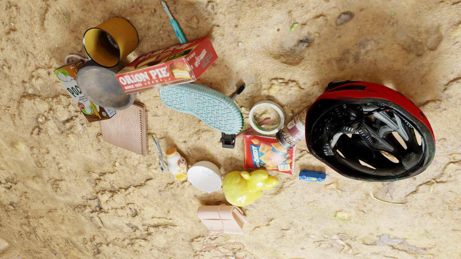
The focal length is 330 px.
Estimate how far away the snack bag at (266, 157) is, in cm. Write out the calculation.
Edges: (243, 151), (295, 157)
Actual span ≈ 14.5 cm
Span in the image = √((295 - 243)² + (157 - 151)²) = 52 px
Depth = focal length · actual span / span in the image = 330 · 14.5 / 52 = 92.0 cm
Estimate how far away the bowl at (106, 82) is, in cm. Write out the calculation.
Edges: (82, 93), (136, 93)
Actual span ≈ 14.9 cm
Span in the image = 136 - 82 = 54 px
Depth = focal length · actual span / span in the image = 330 · 14.9 / 54 = 91.1 cm
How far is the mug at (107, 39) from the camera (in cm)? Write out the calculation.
Edges: (87, 54), (136, 30)
Actual span ≈ 13.7 cm
Span in the image = √((136 - 87)² + (54 - 30)²) = 55 px
Depth = focal length · actual span / span in the image = 330 · 13.7 / 55 = 82.2 cm
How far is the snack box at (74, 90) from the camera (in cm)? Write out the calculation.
Edges: (68, 62), (104, 119)
Actual span ≈ 20.2 cm
Span in the image = √((104 - 68)² + (119 - 62)²) = 67 px
Depth = focal length · actual span / span in the image = 330 · 20.2 / 67 = 99.5 cm
